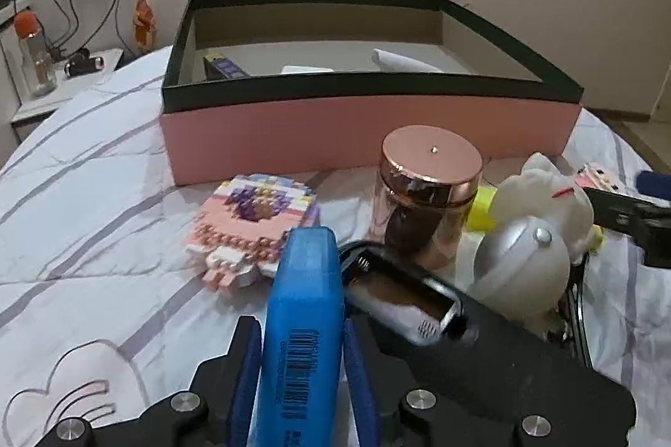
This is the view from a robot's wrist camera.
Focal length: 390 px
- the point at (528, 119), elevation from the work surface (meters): 0.031
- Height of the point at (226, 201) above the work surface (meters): 0.020
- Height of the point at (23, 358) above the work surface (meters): 0.000
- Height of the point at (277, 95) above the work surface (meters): 0.046
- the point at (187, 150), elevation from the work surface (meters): 0.020
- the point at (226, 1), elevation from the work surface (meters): 0.048
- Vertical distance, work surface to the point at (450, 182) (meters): 0.045
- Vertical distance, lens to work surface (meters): 0.132
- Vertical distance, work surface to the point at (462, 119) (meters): 0.030
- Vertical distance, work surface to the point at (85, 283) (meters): 0.000
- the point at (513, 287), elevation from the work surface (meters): 0.024
